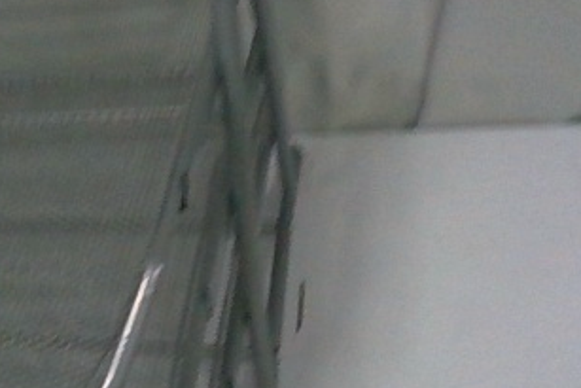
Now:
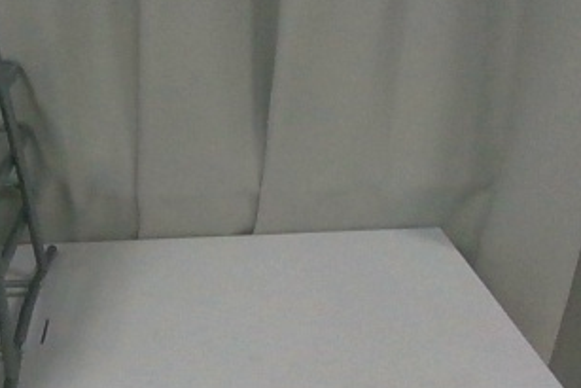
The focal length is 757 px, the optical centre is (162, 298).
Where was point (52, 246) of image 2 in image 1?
[296, 147]
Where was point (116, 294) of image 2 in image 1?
[398, 238]
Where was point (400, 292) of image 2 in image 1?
out of view
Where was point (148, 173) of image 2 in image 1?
[454, 43]
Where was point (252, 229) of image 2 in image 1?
out of view
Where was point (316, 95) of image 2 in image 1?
out of view
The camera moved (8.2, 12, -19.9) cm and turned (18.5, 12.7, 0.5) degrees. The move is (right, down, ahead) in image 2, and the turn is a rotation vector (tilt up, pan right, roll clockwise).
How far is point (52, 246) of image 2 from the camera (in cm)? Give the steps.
Same point in image 1: (296, 147)
Lens distortion: small
Without the rotation = (296, 147) rotated by (-18.5, -12.7, -0.5) degrees = (125, 395)
Shift in y = 395 - 246 = 149 px
Pixels from centre = 395 - 298 = 97 px
Depth = (focal length * move down - pixels from centre * move ahead) / shift = (757 * 12 - 97 * (-19.9)) / 149 = (9084 - (-1930.3)) / 149 = 11014.3 / 149 = 73.9 cm
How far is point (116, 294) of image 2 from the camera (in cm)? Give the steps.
Same point in image 1: (398, 238)
Lens distortion: small
Without the rotation = (398, 238) rotated by (-18.5, -12.7, -0.5) degrees = (226, 483)
Shift in y = 483 - 294 = 189 px
Pixels from centre = 483 - 298 = 185 px
Depth = (focal length * move down - pixels from centre * move ahead) / shift = (757 * 12 - 185 * (-19.9)) / 189 = (9084 - (-3681.5)) / 189 = 12765.5 / 189 = 67.5 cm
